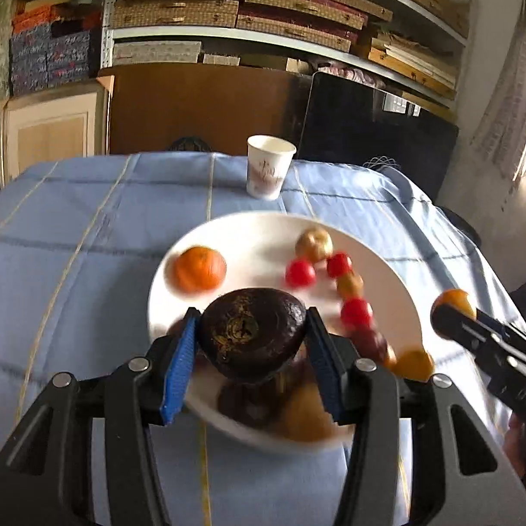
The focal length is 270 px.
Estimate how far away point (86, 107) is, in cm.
85.4
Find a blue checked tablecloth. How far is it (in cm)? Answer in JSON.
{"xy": [61, 245], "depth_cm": 26.5}
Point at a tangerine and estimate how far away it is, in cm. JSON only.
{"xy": [199, 269], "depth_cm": 22.1}
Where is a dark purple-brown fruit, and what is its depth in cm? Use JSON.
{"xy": [253, 331], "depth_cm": 10.6}
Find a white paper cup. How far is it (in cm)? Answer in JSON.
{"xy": [271, 167], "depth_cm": 36.6}
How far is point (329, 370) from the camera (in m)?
0.079
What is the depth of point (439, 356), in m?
0.228
